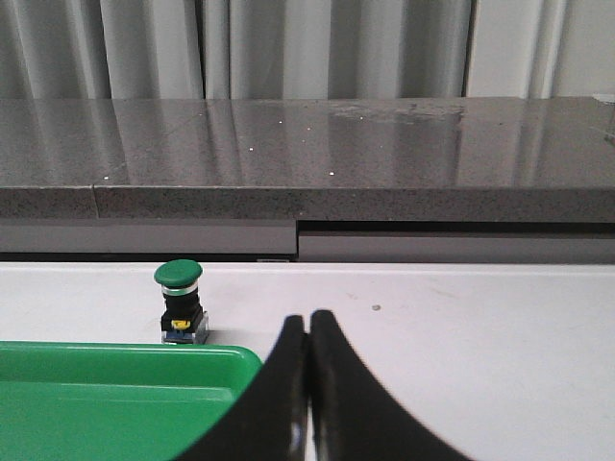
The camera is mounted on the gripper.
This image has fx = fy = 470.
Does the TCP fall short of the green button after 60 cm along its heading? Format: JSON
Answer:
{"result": false}
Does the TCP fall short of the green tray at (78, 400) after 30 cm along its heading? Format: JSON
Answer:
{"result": false}
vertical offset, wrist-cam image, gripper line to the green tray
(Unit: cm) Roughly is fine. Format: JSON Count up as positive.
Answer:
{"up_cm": -19}
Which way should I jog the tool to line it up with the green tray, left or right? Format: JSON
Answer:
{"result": "left"}
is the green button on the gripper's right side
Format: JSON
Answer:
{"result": false}
